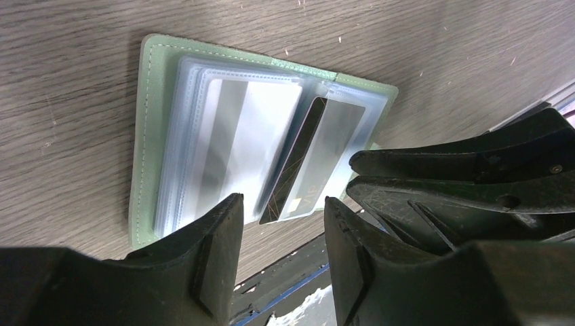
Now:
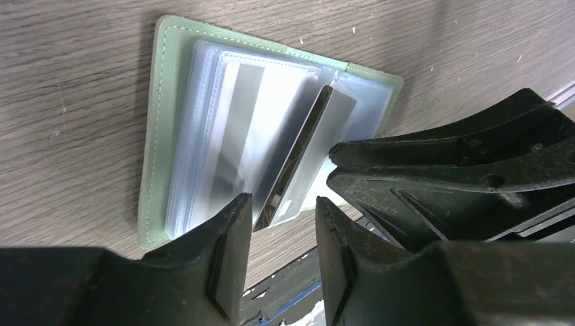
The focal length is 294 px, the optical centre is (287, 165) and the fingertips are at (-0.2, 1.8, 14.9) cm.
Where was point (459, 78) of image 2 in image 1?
[450, 82]
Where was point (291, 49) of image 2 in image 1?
[276, 61]
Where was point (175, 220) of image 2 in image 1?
[164, 222]
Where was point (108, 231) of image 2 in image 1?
[100, 233]
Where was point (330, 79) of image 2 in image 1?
[316, 89]
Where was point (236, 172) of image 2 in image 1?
[223, 178]
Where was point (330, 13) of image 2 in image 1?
[315, 25]
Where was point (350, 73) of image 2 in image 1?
[339, 83]
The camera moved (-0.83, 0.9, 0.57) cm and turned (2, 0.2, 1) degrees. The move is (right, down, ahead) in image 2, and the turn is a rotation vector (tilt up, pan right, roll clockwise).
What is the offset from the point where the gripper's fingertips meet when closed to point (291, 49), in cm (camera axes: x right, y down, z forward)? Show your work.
Match in image 1: (276, 61)
Lens distortion: small
Corrected for the turn = (276, 61) rotated by (-2, -0.2, -1) degrees = (273, 73)
Parallax in y = 73 − 49 = 24 px
Pixels from centre = 73 − 165 = -92 px
Depth = (focal length × move down − pixels from centre × move ahead) ÷ parallax = (294 × 0.9 − (-92) × 0.57) ÷ 24 = (264.6 − (-52.44)) ÷ 24 = 317.04 ÷ 24 = 13.2 cm
Right of the camera = (x − centre x) × depth ÷ focal length = (291 − 287) × 13.2 ÷ 294 = 0.2 cm
Down from the camera = (y − centre y) × depth ÷ focal length = (49 − 165) × 13.2 ÷ 294 = -5.2 cm
Offset = (right, down, depth) − fingertips = (0.2, -5.2, 13.2) − (-0.2, 1.8, 14.9) = (0.4, -7.0, -1.7) cm
Between the fingers? no
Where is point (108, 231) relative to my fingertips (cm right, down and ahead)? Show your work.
Match in image 1: (100, 233)
Lens distortion: small
Corrected for the turn = (100, 233) rotated by (-2, -0.2, -1) degrees = (98, 247)
Parallax in y = 247 − 231 = 16 px
Pixels from centre = 247 − 165 = 82 px
Depth = (focal length × move down − pixels from centre × move ahead) ÷ parallax = (294 × 0.9 − 82 × 0.57) ÷ 16 = (264.6 − 46.74) ÷ 16 = 217.86 ÷ 16 = 13.6 cm
Right of the camera = (x − centre x) × depth ÷ focal length = (108 − 287) × 13.6 ÷ 294 = -8.3 cm
Down from the camera = (y − centre y) × depth ÷ focal length = (231 − 165) × 13.6 ÷ 294 = 3.1 cm
Offset = (right, down, depth) − fingertips = (-8.3, 3.1, 13.6) − (-0.2, 1.8, 14.9) = (-8.1, 1.3, -1.3) cm
Between the fingers? no
